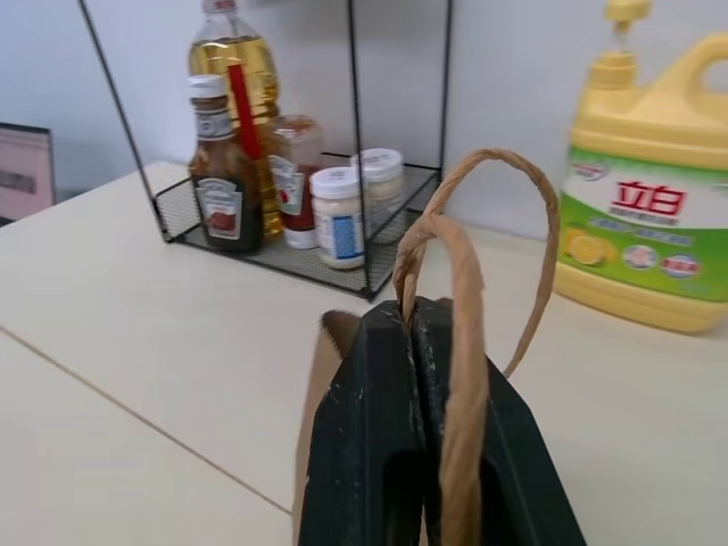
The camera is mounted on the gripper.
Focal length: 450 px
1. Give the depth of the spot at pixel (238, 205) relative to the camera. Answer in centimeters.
Its depth is about 50.5 cm.
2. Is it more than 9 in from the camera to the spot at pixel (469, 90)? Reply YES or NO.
YES
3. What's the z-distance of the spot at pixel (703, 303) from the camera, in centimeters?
The spot at pixel (703, 303) sits about 36.2 cm away.
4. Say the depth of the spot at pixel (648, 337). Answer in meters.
It's about 0.394 m away.
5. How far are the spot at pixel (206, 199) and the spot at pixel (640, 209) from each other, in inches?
16.9 in or so.
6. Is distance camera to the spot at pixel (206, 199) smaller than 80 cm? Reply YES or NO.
YES
